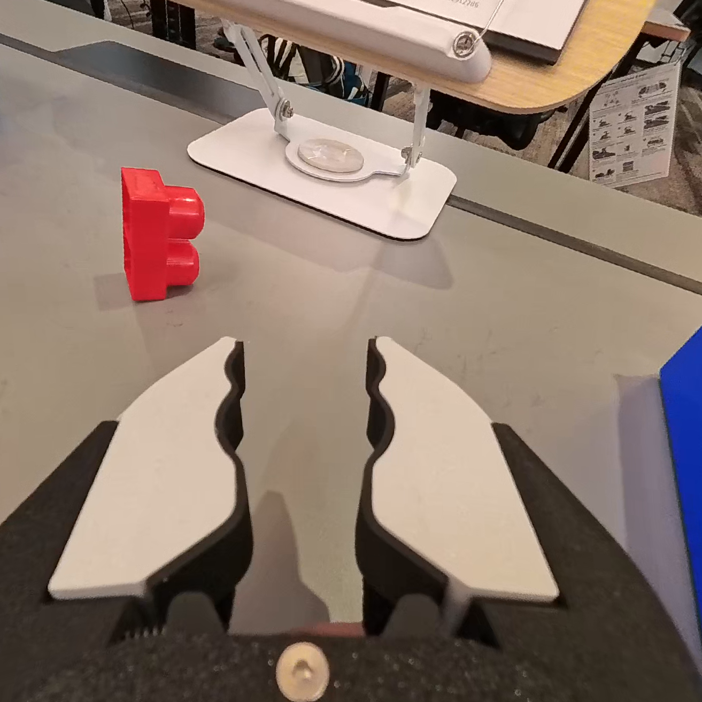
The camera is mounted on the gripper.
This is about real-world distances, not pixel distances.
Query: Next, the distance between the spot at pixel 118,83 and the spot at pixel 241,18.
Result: 10.4 inches
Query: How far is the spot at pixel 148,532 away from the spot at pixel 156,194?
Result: 7.5 inches
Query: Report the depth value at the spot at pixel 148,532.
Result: 2.5 inches
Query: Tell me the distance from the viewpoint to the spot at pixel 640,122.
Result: 77.2 inches
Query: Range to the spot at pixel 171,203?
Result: 8.7 inches
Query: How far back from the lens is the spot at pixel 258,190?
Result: 14.3 inches
